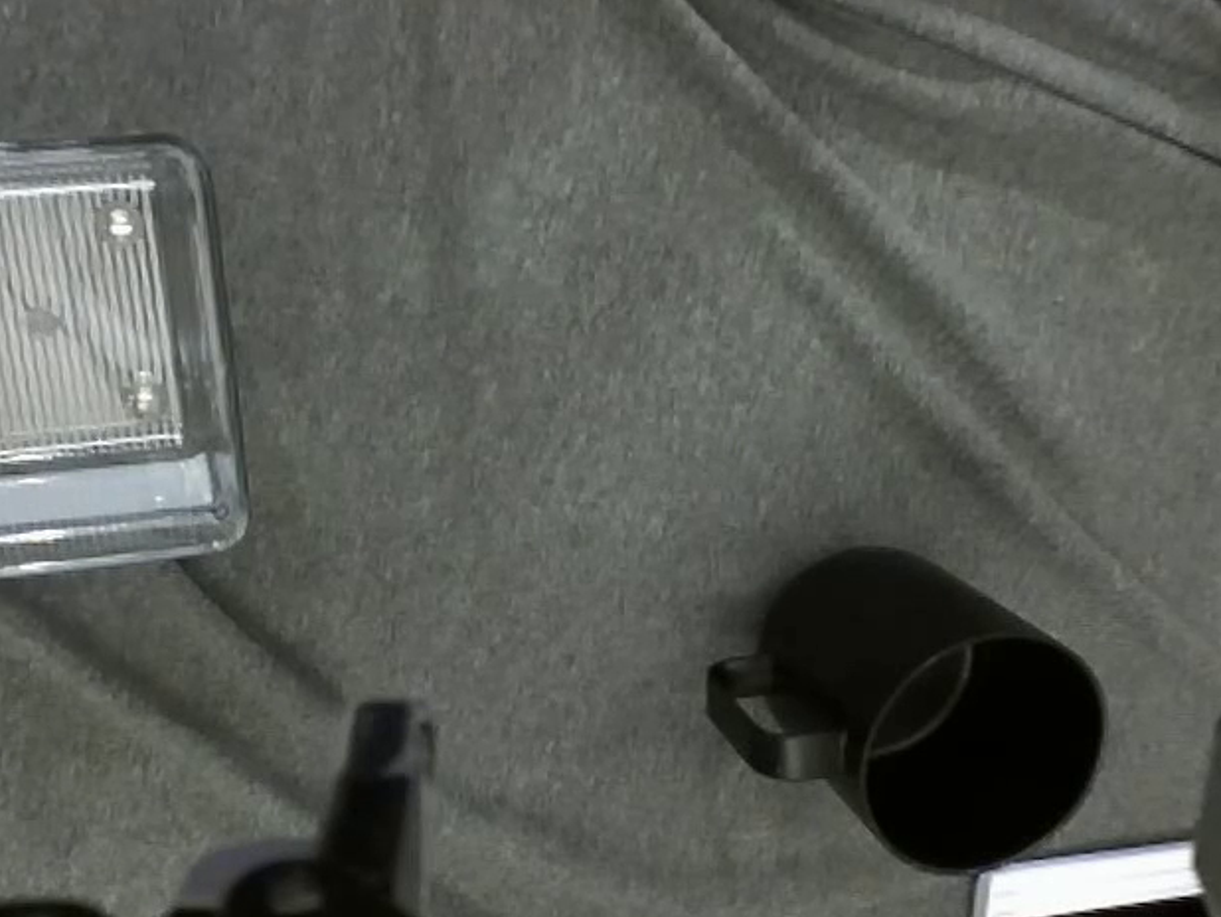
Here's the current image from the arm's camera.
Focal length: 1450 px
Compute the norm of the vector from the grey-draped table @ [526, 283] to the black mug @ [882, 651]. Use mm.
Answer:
Around 166 millimeters.
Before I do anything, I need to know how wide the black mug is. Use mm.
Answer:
It's about 84 millimeters across.
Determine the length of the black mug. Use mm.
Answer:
I make the black mug about 126 millimeters.
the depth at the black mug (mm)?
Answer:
It's about 466 millimeters away.
